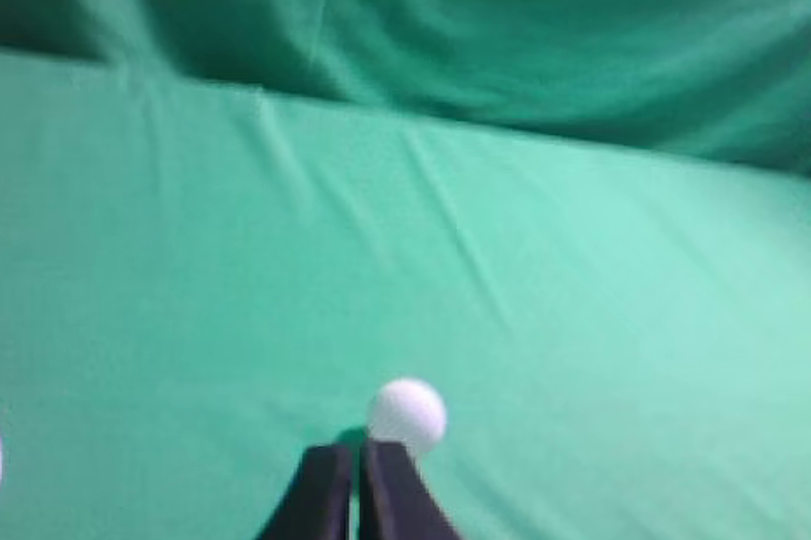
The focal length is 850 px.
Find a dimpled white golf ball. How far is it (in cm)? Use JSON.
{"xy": [408, 408], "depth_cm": 41.6}
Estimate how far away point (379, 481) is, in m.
0.102
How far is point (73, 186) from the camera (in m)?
0.545
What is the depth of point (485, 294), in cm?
58.2
